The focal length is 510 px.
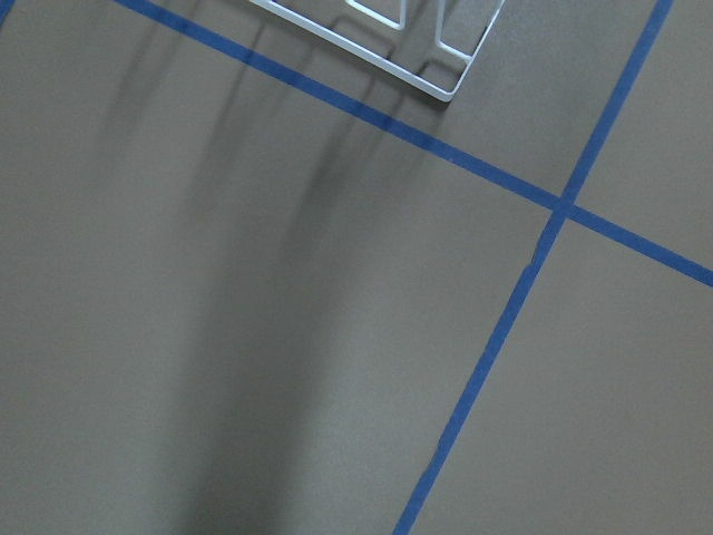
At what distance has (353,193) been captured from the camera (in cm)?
34.9

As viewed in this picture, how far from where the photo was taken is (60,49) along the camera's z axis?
1.147ft

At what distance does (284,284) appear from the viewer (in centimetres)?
35.2

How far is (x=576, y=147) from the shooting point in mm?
344

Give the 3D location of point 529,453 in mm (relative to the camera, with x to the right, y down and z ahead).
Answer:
(118, 128, 352)

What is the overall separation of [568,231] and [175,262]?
0.878 feet

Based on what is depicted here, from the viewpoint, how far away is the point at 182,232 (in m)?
0.352

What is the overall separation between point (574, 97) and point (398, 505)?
0.301 m

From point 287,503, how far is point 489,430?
14.8 cm

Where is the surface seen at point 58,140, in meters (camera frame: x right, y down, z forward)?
(-0.205, -0.085, 0.352)

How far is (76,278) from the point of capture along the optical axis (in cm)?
35.5

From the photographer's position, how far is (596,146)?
1.128 feet

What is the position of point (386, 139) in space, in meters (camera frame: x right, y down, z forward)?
(0.019, -0.085, 0.347)

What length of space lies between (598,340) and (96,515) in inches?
14.52

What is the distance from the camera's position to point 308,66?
34.6 cm

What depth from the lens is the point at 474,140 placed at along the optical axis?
13.60 inches

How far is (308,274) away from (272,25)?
16.9 cm

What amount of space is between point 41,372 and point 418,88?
1.064 feet
